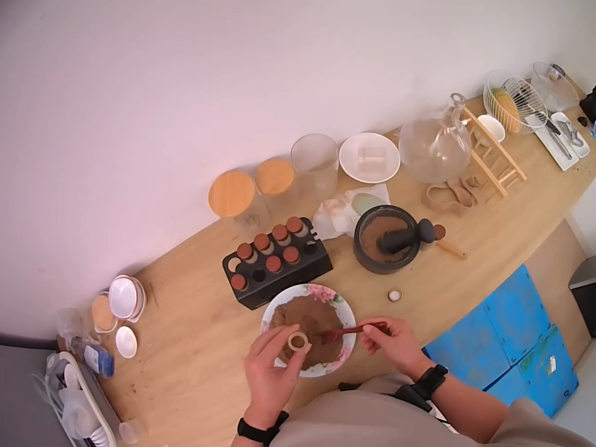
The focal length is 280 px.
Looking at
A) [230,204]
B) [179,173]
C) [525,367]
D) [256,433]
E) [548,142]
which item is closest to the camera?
[256,433]

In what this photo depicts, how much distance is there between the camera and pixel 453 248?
581 millimetres

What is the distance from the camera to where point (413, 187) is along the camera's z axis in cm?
65.1

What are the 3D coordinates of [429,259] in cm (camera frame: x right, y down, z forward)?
(30.6, 8.5, 58.7)

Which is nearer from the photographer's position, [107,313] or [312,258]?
[312,258]

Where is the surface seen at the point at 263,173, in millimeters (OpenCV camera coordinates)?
(-75, -106, 579)

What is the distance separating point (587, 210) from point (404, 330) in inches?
67.31

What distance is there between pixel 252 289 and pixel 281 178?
0.236 metres

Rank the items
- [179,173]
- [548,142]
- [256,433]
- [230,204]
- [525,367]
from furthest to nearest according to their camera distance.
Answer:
1. [525,367]
2. [548,142]
3. [179,173]
4. [230,204]
5. [256,433]

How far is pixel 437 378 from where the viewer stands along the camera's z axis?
358 millimetres

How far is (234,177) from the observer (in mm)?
550

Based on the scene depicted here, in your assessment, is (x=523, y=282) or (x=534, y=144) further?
(x=523, y=282)

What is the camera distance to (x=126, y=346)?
60.3 centimetres

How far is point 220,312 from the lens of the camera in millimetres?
617

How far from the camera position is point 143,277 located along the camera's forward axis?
68.5cm

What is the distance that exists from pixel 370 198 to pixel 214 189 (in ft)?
1.215

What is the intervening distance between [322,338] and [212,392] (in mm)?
314

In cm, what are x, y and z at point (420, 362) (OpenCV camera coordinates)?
(19.9, 23.6, 38.6)

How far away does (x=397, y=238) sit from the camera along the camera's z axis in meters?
0.517

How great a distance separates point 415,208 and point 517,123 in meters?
0.465

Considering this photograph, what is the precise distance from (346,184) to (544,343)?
136.2 centimetres

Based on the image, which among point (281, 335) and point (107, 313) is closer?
point (281, 335)

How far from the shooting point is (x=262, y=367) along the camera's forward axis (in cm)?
35.4
